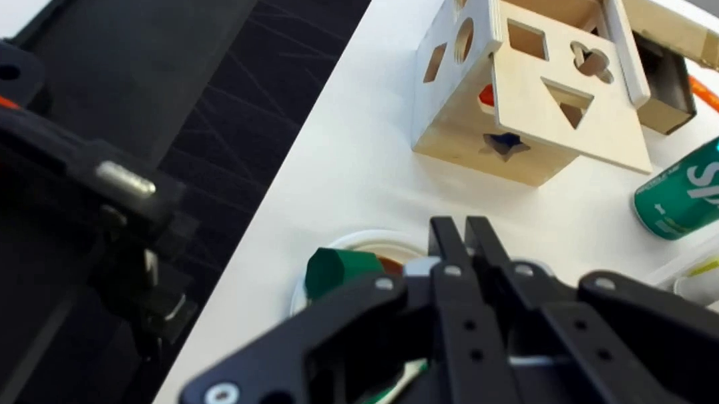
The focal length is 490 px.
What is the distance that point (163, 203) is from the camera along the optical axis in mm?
155

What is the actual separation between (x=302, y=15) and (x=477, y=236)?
5.703ft

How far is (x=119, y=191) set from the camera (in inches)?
5.96

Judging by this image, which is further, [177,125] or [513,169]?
[513,169]

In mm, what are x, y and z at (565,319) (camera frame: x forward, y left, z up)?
(99, -42, -24)

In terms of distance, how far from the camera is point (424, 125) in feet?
1.449

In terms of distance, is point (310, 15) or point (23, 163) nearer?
point (23, 163)

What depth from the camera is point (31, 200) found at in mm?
188

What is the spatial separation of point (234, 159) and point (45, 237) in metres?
1.209

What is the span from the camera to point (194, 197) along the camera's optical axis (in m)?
1.269

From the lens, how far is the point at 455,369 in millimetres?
84

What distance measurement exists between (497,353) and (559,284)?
4.3 cm

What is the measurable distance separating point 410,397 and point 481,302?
0.029m

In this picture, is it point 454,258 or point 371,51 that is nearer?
point 454,258

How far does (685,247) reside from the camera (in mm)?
523

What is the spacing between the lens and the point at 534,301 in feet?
0.365

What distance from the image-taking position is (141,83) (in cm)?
22.4

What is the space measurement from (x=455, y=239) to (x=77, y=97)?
0.170 meters

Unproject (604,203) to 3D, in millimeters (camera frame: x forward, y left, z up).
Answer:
(517, -261, -1)

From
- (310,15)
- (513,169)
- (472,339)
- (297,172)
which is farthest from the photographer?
(310,15)

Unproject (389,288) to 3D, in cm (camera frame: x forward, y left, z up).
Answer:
(11.8, -0.7, -2.1)

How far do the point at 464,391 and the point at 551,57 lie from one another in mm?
362

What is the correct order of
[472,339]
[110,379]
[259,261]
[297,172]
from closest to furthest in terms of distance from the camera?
1. [472,339]
2. [259,261]
3. [297,172]
4. [110,379]
